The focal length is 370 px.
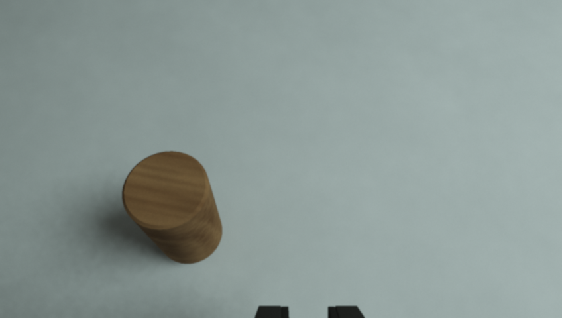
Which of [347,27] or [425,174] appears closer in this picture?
[425,174]

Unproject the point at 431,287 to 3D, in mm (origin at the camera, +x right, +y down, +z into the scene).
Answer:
(83, 71, 203)

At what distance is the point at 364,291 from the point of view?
0.200 m

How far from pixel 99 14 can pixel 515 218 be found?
33.2 centimetres

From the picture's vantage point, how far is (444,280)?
0.205 meters

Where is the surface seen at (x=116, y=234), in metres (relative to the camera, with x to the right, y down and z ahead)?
(-0.093, 0.043, 0.208)

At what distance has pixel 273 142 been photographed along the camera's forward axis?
0.242m

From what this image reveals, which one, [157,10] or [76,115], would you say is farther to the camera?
[157,10]

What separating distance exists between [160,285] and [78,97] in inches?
5.65

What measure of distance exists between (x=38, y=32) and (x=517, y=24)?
38.6cm

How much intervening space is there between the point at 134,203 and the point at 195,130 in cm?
10.2

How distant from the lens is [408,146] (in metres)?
0.246

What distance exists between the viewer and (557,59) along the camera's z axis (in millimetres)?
291

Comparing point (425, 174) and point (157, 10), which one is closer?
point (425, 174)

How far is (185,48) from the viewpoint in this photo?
10.92 inches

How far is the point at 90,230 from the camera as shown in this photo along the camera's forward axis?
0.208 meters

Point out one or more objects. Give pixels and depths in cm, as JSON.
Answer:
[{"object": "cylinder", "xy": [174, 205], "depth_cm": 15.0}]

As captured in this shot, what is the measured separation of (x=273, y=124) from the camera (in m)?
0.249
